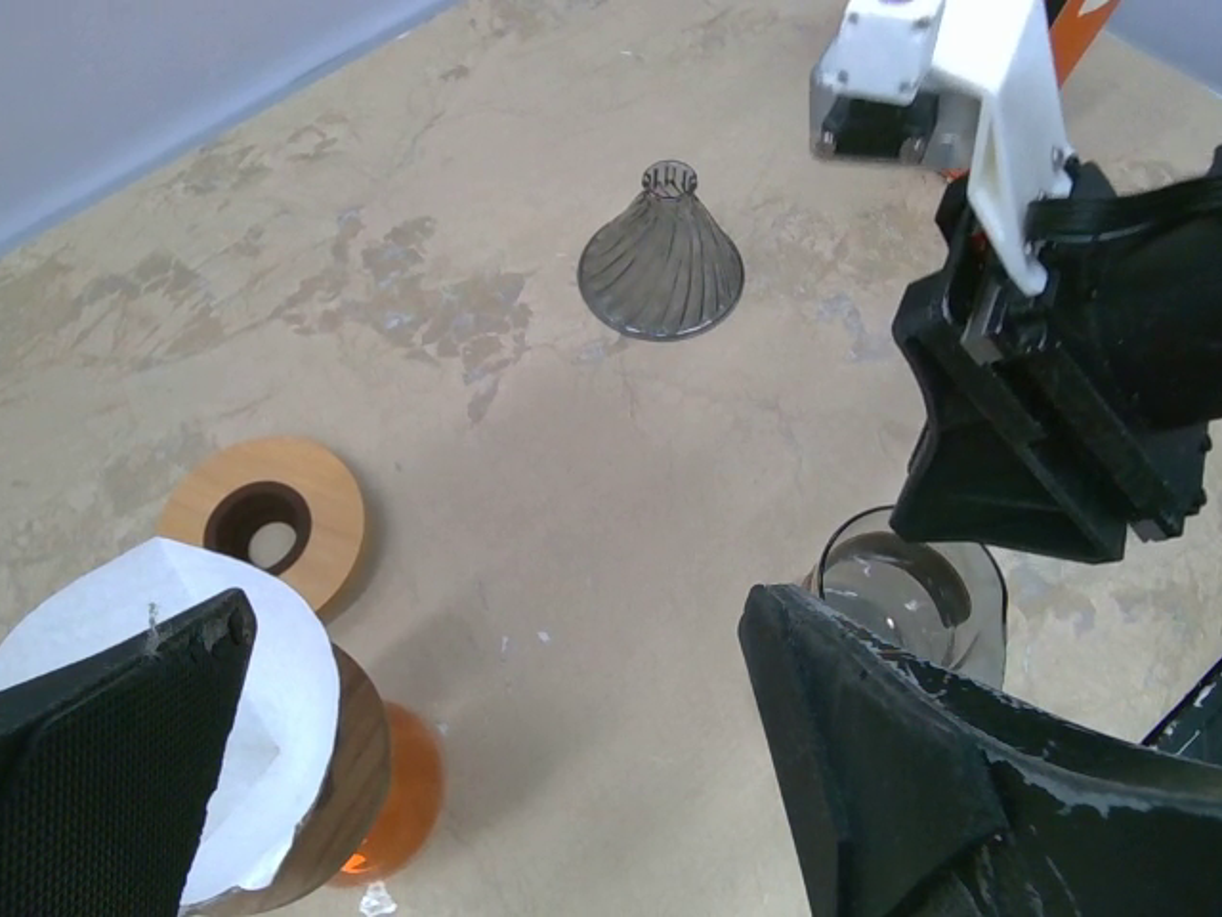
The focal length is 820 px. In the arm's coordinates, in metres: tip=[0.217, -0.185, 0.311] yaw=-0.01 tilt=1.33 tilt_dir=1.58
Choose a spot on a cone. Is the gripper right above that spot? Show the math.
Cone: pixel (659, 266)
Going straight down, the gripper lands at: (579, 798)
Error right in the image: about 0.056 m
Error up in the image: about 0.314 m
Image right, in the arm's axes = (cos(yaw), sin(yaw)) = (cos(-0.01), sin(-0.01)) = (1.000, -0.010)
Image up, in the arm's axes = (-sin(yaw), cos(yaw)) = (0.010, 1.000)
Move = error right * image right + error up * image up = 0.056 * (1.000, -0.010) + 0.314 * (0.010, 1.000) = (0.059, 0.313) m
Goal = tip + move = (0.217, -0.185) + (0.059, 0.313) = (0.276, 0.128) m
Length of the move = sqrt(0.059^2 + 0.313^2) = 0.319 m
Lined up (within 0.02 m)? 0.319 >= 0.02, so no
